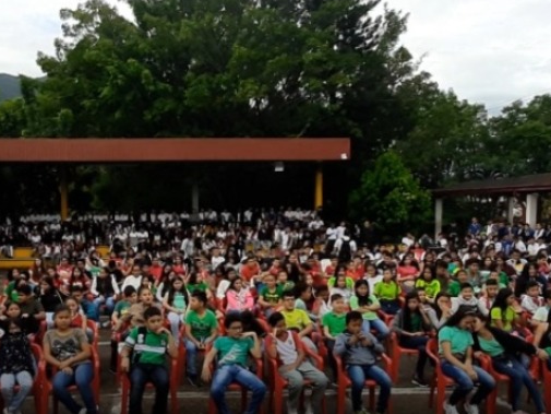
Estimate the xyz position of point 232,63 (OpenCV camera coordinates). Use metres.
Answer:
(-1.70, -5.66, 23.00)

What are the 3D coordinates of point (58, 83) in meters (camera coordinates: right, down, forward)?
(-9.21, -5.23, 24.03)

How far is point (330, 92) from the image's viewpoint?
2634 cm

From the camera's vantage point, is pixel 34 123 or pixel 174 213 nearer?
pixel 174 213

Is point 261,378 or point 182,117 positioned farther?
point 182,117

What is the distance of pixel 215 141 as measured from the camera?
18924 mm

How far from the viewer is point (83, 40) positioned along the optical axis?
985 inches

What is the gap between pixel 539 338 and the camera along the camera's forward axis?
6.13 meters

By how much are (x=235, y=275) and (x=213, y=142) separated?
11.1 m

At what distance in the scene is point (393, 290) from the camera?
8397 mm

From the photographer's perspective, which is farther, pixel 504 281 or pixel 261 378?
pixel 504 281

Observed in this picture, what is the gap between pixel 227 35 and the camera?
24972mm

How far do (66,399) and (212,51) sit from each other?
21.3m

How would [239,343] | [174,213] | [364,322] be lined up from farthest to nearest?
[174,213], [364,322], [239,343]

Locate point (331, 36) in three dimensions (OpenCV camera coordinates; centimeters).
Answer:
(240, -744, 2577)

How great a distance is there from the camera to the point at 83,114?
79.5 ft

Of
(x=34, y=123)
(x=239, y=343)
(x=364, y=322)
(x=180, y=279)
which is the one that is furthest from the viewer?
(x=34, y=123)

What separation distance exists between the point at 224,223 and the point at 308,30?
406 inches

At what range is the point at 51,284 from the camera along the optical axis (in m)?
8.12

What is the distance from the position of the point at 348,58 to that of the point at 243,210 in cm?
787

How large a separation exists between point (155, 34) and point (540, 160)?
2781 cm

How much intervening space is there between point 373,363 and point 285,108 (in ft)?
68.3

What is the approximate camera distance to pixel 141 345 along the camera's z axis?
5289 millimetres
